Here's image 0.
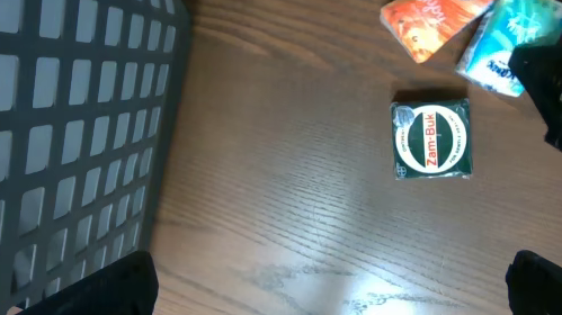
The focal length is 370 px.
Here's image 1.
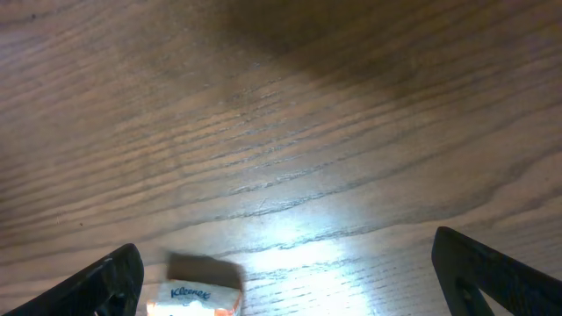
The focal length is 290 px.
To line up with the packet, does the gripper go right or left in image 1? left
